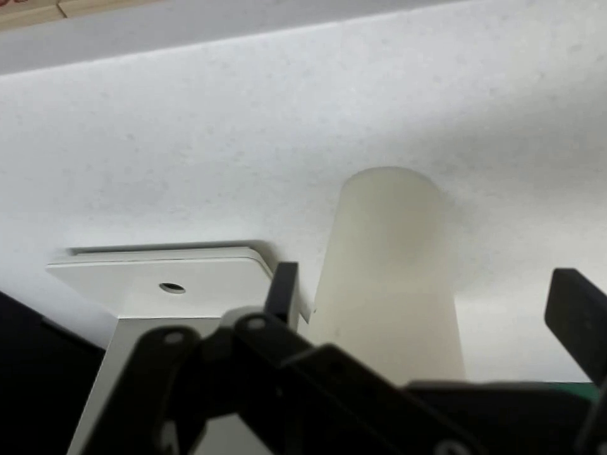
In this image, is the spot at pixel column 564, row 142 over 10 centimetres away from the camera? yep
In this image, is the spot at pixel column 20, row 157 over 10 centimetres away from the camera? yep
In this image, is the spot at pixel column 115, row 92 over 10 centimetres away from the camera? yep
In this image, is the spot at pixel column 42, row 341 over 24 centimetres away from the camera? yep
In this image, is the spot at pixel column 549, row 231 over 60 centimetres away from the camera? nope
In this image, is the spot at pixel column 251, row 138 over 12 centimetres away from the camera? yep
